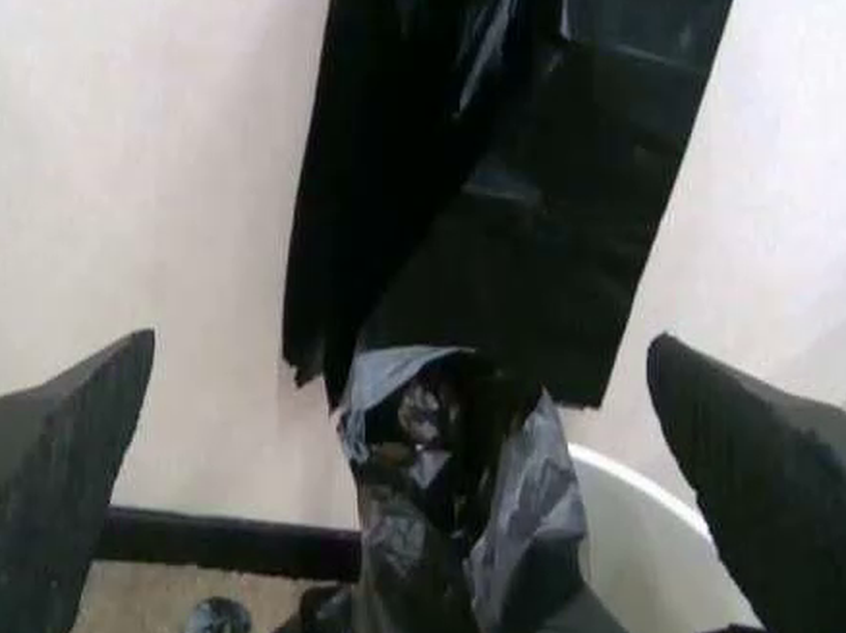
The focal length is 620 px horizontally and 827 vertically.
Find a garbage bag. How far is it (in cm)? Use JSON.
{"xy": [520, 41], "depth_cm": 40.4}
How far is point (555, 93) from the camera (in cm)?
48.3
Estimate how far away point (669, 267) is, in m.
0.603
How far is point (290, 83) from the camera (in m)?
0.499
